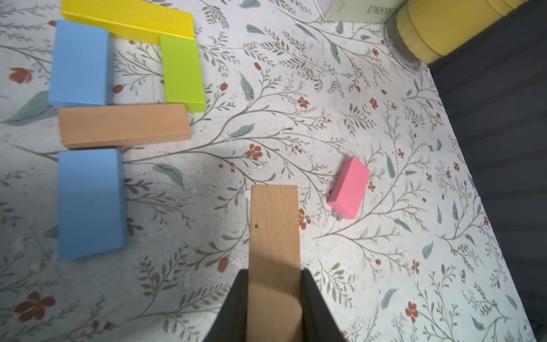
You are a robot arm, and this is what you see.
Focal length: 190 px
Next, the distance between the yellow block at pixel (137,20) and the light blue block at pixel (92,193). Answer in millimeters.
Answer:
Close to 134 millimeters.
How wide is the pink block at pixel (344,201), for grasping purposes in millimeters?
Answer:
About 33 millimeters across.
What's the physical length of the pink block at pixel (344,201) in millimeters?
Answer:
It comes to about 62 millimeters.
